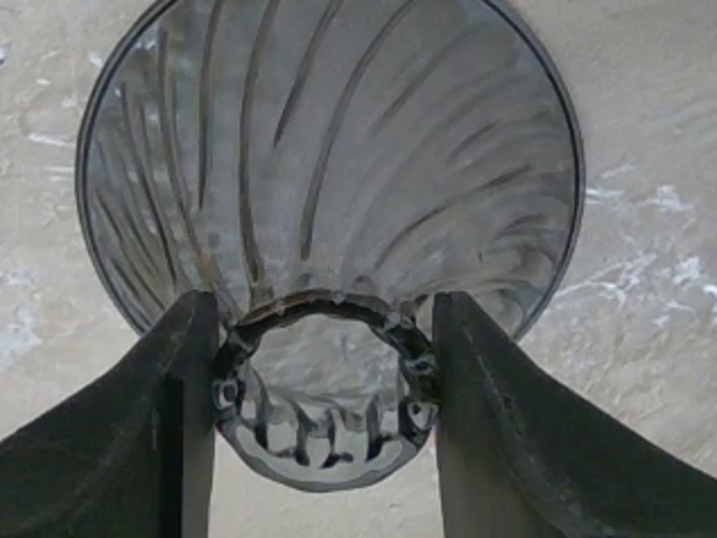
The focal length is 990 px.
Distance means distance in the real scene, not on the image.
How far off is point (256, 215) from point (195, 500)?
0.350 feet

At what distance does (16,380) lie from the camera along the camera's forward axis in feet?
0.759

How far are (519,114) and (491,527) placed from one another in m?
0.129

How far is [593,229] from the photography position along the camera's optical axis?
218 mm

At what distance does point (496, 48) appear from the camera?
0.660ft

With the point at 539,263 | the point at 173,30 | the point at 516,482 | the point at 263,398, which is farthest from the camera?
the point at 539,263

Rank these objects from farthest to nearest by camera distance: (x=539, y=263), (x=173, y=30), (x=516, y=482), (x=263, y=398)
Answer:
(x=539, y=263) > (x=173, y=30) > (x=263, y=398) > (x=516, y=482)

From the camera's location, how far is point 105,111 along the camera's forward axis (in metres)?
0.206

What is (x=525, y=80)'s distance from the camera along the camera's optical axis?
20.4 cm

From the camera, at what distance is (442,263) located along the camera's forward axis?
21.8 centimetres

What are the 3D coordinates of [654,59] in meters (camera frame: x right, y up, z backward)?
(0.062, 0.044, -0.204)

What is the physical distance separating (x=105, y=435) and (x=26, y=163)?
13.5 centimetres

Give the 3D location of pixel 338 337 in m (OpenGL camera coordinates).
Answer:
(-0.003, -0.009, -0.136)

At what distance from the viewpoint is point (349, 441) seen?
13.8 centimetres

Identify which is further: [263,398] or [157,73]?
[157,73]

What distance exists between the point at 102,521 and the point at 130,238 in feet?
0.490

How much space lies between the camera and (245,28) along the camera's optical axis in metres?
0.198

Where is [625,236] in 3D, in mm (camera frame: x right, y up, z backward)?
(59, 7, -219)

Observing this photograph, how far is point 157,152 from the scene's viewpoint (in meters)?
0.208

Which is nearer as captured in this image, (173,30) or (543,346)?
(173,30)

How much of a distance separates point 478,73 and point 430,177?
0.95 inches

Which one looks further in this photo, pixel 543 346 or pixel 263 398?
pixel 543 346
